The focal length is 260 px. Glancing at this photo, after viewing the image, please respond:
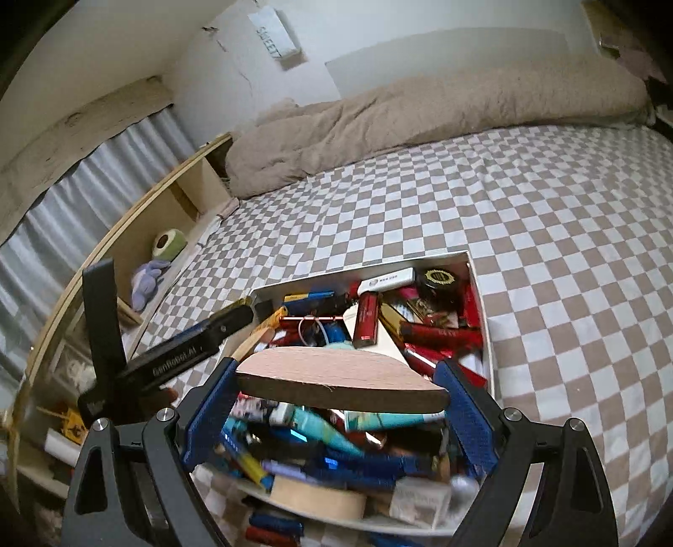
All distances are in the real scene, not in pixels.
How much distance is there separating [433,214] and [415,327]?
341mm

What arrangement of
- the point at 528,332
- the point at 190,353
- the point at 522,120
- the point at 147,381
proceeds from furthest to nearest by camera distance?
the point at 522,120
the point at 528,332
the point at 190,353
the point at 147,381

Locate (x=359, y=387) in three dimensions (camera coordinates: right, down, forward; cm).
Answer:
(0.7, 3.6, 9.1)

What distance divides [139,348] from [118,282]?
0.366 metres

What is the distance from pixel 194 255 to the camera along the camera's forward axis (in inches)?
33.10

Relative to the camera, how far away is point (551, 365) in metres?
0.216

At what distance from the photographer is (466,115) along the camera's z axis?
61.2cm

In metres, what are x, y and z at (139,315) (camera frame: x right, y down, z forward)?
(-0.681, 0.091, 0.693)

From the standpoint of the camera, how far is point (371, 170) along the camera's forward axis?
2.415 ft

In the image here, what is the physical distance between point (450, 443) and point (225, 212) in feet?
3.452

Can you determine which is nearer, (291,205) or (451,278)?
(451,278)

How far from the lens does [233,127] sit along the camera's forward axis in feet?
3.381

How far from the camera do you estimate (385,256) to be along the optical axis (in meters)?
0.466

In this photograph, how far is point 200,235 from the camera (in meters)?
0.909

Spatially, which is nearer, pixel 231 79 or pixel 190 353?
pixel 190 353

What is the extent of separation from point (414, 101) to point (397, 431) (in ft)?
3.115

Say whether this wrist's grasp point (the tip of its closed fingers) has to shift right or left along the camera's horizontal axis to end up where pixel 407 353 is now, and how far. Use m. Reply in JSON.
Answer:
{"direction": "right", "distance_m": 0.058}

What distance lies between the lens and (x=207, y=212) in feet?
3.696

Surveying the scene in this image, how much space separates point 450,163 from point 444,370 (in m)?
0.665

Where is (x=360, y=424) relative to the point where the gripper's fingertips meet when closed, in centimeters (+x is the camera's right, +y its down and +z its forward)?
(1.5, 6.6, 4.9)

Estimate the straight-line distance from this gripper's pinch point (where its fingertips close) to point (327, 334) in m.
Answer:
0.150

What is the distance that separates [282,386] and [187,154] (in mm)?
1547

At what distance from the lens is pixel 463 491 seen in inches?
5.33

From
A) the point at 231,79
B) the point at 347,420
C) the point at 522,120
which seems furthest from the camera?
the point at 231,79

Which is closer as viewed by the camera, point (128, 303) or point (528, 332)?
point (528, 332)

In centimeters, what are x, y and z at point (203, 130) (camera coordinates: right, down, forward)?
(-76.6, -89.3, 111.7)

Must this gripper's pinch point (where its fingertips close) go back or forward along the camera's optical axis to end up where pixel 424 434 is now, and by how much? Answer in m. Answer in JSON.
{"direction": "forward", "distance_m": 0.029}
